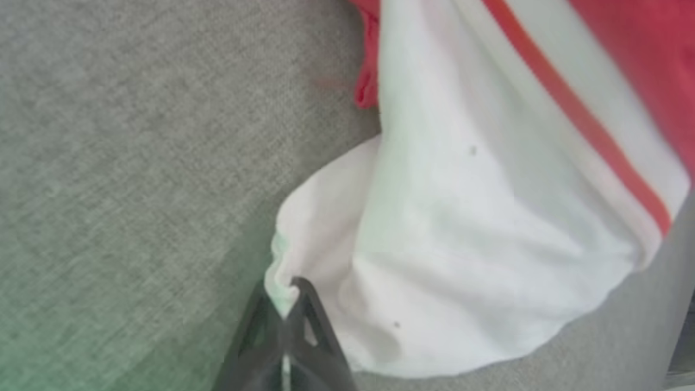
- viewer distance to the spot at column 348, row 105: 12cm
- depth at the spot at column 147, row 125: 9cm
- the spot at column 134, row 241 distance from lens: 9cm
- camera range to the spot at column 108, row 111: 9cm
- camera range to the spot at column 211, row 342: 9cm
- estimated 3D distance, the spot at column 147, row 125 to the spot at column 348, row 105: 5cm
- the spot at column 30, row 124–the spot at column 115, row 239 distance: 3cm
